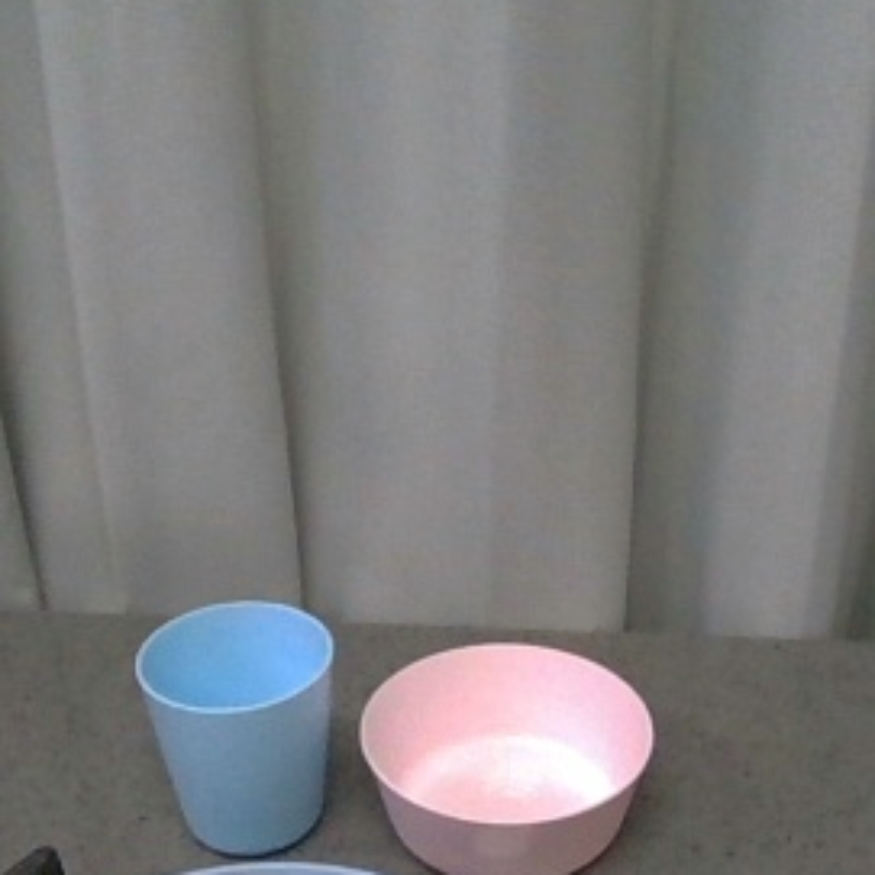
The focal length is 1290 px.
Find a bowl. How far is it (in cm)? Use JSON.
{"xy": [505, 747], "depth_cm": 58.1}
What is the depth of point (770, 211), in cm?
57.2
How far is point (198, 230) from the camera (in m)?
0.570
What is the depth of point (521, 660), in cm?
57.8
